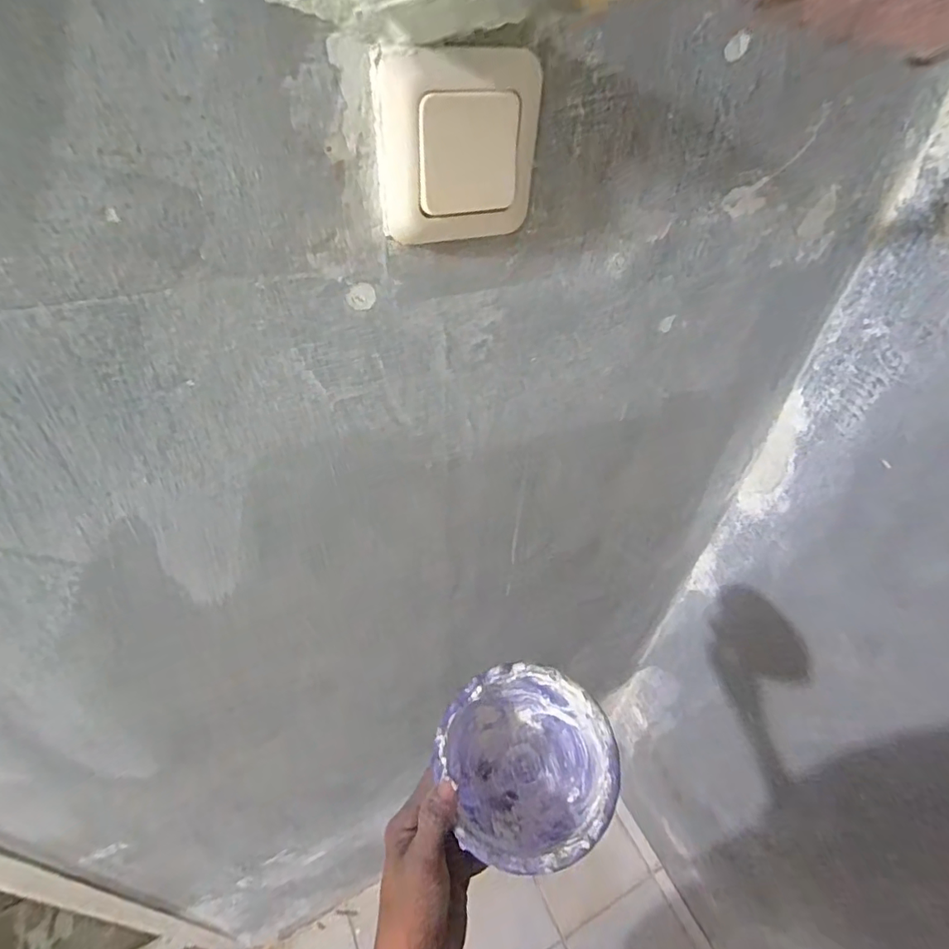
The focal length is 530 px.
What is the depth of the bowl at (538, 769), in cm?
38.9
